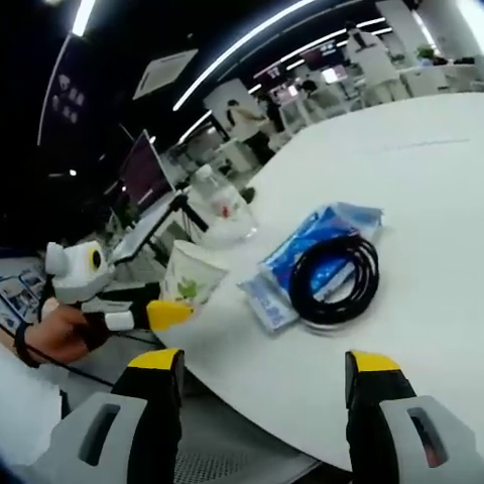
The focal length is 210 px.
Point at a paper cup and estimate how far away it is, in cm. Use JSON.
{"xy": [194, 271], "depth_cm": 21.5}
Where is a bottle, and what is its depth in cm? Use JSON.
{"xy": [234, 226], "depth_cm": 45.0}
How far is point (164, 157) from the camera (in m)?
4.51
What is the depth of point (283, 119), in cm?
247.2
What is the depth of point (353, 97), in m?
2.15
